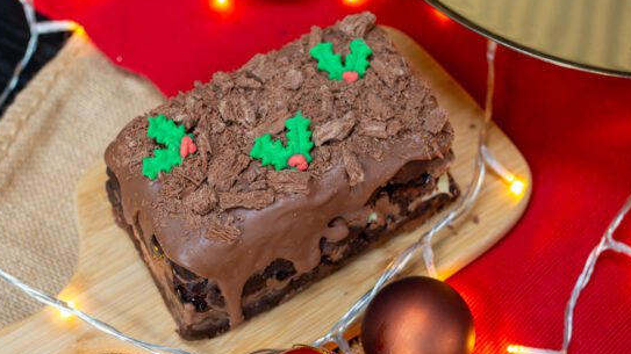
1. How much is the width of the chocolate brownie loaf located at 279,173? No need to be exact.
12 centimeters
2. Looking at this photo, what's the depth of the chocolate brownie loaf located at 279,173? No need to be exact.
61 centimeters
